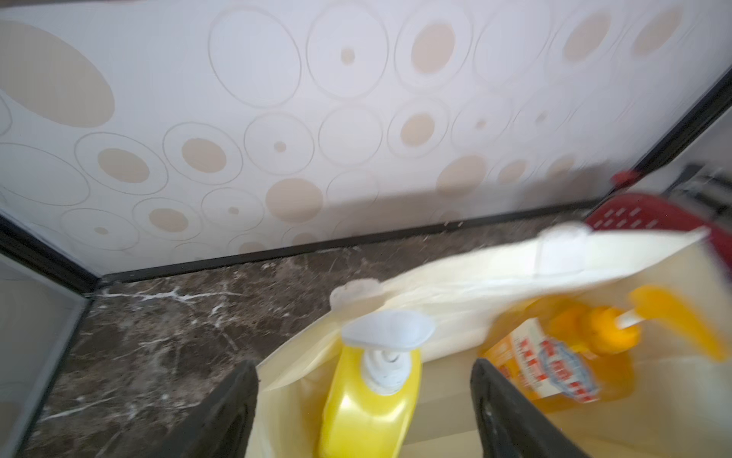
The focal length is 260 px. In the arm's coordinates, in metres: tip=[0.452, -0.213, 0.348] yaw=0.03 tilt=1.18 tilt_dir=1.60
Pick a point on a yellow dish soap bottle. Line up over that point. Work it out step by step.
Yellow dish soap bottle: pixel (374, 387)
Spot straight below the gripper: (362, 417)
Offset right in the image ≈ 0.009 m
Offset up in the image ≈ 0.016 m
Image right, in the arm's axes = (cos(yaw), sin(yaw)) = (cos(0.03), sin(0.03)) = (1.000, 0.030)
Image up, in the arm's axes = (-sin(yaw), cos(yaw)) = (-0.030, 1.000)
Move = offset right × image right + offset up × image up = 0.009 × (1.000, 0.030) + 0.016 × (-0.030, 1.000) = (0.009, 0.016) m
New position = tip + move = (0.452, -0.213) + (0.009, 0.016) = (0.461, -0.197) m
Length of the move = √(0.009² + 0.016²) = 0.018 m
Lined up to begin with (within 0.02 m)? 0.018 < 0.02, so yes
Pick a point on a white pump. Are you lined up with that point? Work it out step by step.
White pump: pixel (390, 333)
Spot straight below the gripper: (362, 417)
Offset right in the image ≈ 0.016 m
Offset up in the image ≈ 0.030 m
Image right, in the arm's axes = (cos(yaw), sin(yaw)) = (cos(0.03), sin(0.03)) = (1.000, 0.030)
Image up, in the arm's axes = (-sin(yaw), cos(yaw)) = (-0.030, 1.000)
Move = offset right × image right + offset up × image up = 0.016 × (1.000, 0.030) + 0.030 × (-0.030, 1.000) = (0.015, 0.030) m
New position = tip + move = (0.452, -0.213) + (0.015, 0.030) = (0.467, -0.183) m
Length of the move = √(0.015² + 0.030²) = 0.034 m
Lined up (within 0.02 m)? 0.034 ≥ 0.02, so no
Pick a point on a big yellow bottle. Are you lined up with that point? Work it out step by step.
Big yellow bottle: pixel (557, 345)
Spot straight below the gripper: (362, 417)
Offset right in the image ≈ 0.185 m
Offset up in the image ≈ 0.053 m
Image right, in the arm's axes = (cos(yaw), sin(yaw)) = (cos(0.03), sin(0.03)) = (1.000, 0.030)
Image up, in the arm's axes = (-sin(yaw), cos(yaw)) = (-0.030, 1.000)
Move = offset right × image right + offset up × image up = 0.185 × (1.000, 0.030) + 0.053 × (-0.030, 1.000) = (0.183, 0.059) m
New position = tip + move = (0.452, -0.213) + (0.183, 0.059) = (0.635, -0.154) m
Length of the move = √(0.183² + 0.059²) = 0.192 m
Lined up (within 0.02 m)? 0.192 ≥ 0.02, so no
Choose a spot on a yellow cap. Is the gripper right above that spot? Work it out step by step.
Yellow cap: pixel (608, 339)
Spot straight below the gripper: (362, 417)
Offset right in the image ≈ 0.207 m
Offset up in the image ≈ 0.049 m
Image right, in the arm's axes = (cos(yaw), sin(yaw)) = (cos(0.03), sin(0.03)) = (1.000, 0.030)
Image up, in the arm's axes = (-sin(yaw), cos(yaw)) = (-0.030, 1.000)
Move = offset right × image right + offset up × image up = 0.207 × (1.000, 0.030) + 0.049 × (-0.030, 1.000) = (0.206, 0.055) m
New position = tip + move = (0.452, -0.213) + (0.206, 0.055) = (0.658, -0.158) m
Length of the move = √(0.206² + 0.055²) = 0.213 m
Lined up (within 0.02 m)? 0.213 ≥ 0.02, so no
